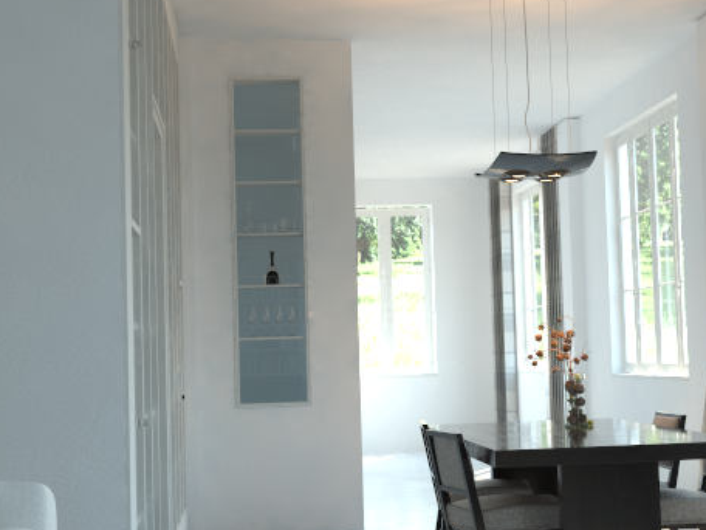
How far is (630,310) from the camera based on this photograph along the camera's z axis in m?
11.2

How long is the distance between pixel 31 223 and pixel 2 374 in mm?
479

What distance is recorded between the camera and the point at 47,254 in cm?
440

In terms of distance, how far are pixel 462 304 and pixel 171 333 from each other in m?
9.33

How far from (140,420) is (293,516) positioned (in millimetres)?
4124

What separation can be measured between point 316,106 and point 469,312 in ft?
24.9

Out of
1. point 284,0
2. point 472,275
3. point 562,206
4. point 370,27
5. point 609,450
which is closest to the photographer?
point 609,450

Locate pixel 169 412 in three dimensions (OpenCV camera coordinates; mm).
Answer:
(-903, 731, 6843)

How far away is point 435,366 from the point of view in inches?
645

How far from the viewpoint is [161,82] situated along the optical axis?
695cm

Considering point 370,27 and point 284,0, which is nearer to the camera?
point 284,0

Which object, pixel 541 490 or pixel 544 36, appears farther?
pixel 544 36

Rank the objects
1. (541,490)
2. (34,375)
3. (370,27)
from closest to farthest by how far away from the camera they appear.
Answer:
(34,375), (541,490), (370,27)

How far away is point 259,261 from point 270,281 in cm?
15

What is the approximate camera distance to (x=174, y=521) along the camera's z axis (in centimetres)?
725

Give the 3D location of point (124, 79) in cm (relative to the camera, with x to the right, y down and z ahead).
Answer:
(-74, -60, 448)

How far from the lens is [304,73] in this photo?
9134 mm

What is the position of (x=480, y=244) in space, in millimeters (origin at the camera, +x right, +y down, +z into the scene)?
(1536, -251, 16426)

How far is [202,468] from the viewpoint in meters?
8.91

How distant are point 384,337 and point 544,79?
6357mm

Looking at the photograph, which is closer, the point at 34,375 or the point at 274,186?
the point at 34,375

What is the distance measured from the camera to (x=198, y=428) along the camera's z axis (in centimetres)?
892

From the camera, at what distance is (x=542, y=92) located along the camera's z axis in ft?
36.5
